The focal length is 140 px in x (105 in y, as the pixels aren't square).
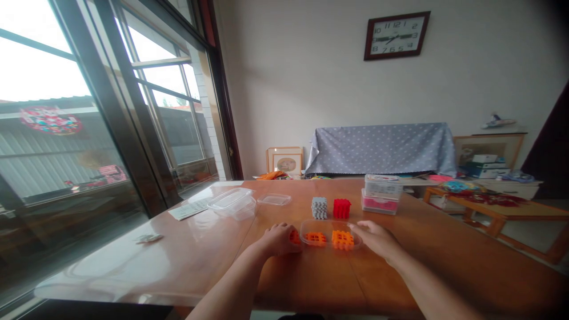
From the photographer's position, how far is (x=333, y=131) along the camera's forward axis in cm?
151.7

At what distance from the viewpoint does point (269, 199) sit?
2.385 ft

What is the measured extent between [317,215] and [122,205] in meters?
1.214

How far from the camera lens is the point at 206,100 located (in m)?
1.529

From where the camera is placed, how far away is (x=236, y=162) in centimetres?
175.6

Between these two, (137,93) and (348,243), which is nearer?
(348,243)

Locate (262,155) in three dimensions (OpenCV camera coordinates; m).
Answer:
(-0.320, -0.157, 1.964)

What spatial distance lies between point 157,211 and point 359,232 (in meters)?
1.103

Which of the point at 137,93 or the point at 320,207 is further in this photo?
the point at 137,93

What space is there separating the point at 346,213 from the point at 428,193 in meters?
1.540

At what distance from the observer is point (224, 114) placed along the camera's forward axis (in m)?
1.518

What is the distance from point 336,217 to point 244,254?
37.8 centimetres

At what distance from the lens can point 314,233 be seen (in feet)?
1.508

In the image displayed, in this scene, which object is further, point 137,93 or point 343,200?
point 137,93

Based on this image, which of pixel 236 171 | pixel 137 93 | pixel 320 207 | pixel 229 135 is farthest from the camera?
pixel 236 171

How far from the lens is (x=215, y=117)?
1.549m

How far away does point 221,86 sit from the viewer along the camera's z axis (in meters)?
1.422

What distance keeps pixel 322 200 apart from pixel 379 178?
251mm

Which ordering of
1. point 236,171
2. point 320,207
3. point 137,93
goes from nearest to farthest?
point 320,207 < point 137,93 < point 236,171

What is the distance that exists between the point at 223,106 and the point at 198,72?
18.00 inches

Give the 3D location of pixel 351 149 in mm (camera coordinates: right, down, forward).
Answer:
(737, -223, 1586)

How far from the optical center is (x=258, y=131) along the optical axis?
186.3 cm

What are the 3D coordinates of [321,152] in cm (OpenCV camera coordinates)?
(41.0, -17.9, 161.5)
